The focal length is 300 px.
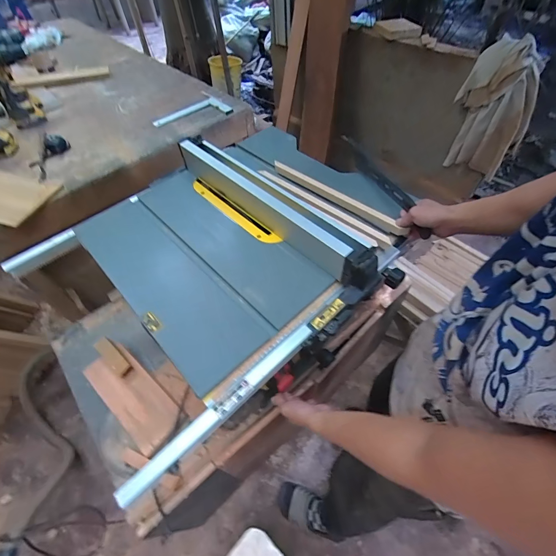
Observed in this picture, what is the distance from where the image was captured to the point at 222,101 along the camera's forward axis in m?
1.184

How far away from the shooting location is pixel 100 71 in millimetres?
1419

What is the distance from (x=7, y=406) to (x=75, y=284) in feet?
2.544

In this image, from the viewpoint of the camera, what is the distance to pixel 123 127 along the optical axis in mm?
1134

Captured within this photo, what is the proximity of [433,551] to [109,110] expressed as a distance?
2.038 m

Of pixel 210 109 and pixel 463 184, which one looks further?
pixel 463 184

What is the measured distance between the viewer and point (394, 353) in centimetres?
146.9

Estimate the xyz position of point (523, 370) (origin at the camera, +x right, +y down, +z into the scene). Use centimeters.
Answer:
(19.7, 7.4, 24.2)

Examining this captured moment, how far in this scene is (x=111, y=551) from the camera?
3.564 feet

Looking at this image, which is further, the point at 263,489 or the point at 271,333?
the point at 263,489

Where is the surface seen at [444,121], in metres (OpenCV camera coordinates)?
(0.896, -0.844, 1.624)

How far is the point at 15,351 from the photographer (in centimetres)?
136.9

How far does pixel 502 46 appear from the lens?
1383 mm

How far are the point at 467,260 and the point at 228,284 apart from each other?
3.374 feet

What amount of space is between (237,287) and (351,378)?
3.278ft

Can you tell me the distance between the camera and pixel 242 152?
3.002ft

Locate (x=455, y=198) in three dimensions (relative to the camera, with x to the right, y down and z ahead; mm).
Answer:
(1084, -489, 1843)

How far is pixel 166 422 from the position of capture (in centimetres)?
75.3

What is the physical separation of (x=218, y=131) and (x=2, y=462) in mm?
1622

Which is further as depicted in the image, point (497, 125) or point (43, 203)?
point (497, 125)

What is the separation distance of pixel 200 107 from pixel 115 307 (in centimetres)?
81.0

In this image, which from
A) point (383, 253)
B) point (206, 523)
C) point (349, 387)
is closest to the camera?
point (383, 253)

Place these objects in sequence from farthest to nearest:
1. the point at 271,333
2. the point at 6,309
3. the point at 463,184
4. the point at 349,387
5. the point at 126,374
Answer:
the point at 463,184 > the point at 6,309 > the point at 349,387 > the point at 126,374 > the point at 271,333
